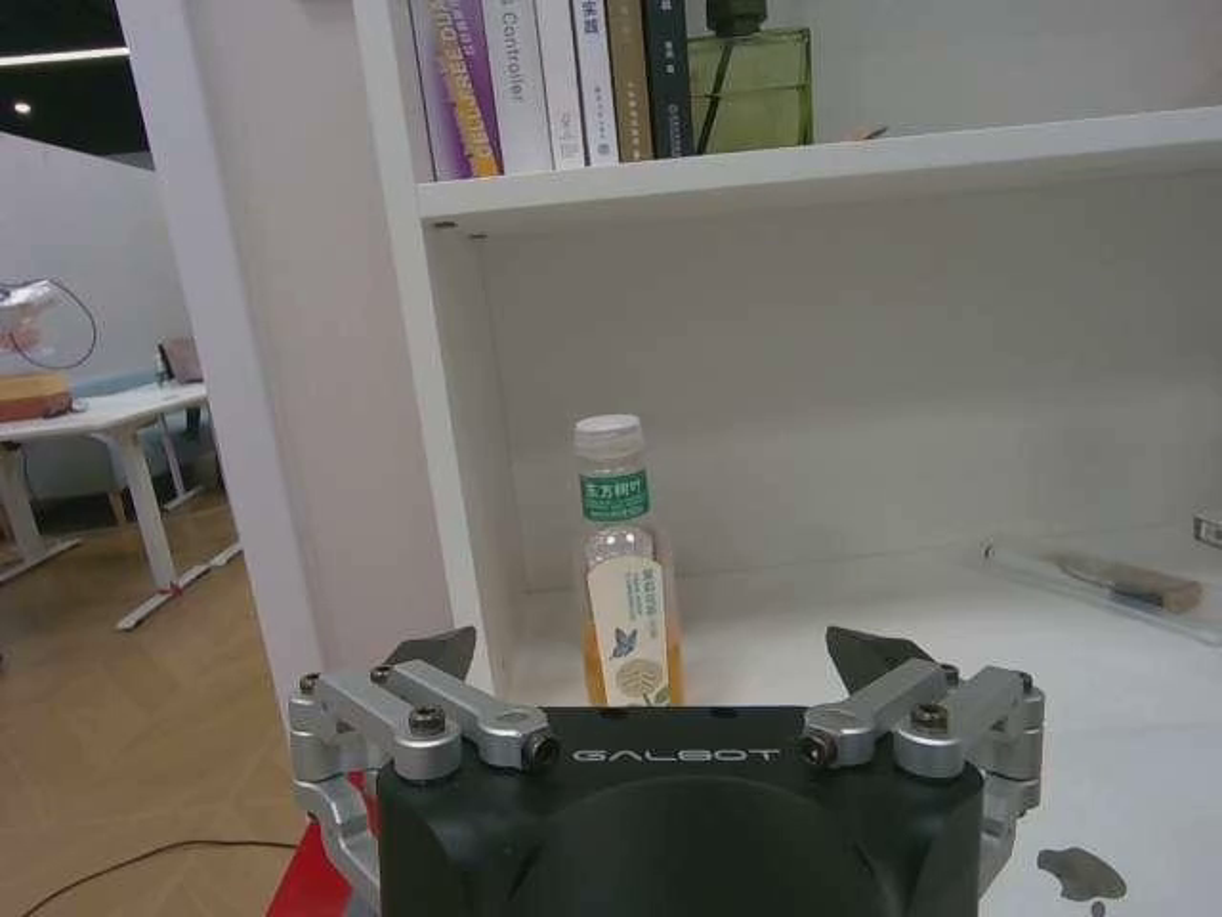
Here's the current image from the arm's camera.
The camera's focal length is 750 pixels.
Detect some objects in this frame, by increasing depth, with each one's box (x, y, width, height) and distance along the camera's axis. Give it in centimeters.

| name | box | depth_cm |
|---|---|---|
| white desk | [508, 514, 714, 403] | 43.3 |
| book | [605, 0, 48, 162] | 44.0 |
| book | [535, 0, 51, 170] | 44.1 |
| book | [411, 0, 91, 180] | 44.2 |
| book | [483, 0, 69, 174] | 44.3 |
| book | [571, 0, 48, 164] | 44.4 |
| book | [643, 0, 50, 159] | 45.3 |
| green glass bottle | [689, 0, 124, 153] | 50.9 |
| clear plastic tray | [980, 537, 242, 109] | 57.7 |
| white desk | [0, 384, 239, 246] | 253.0 |

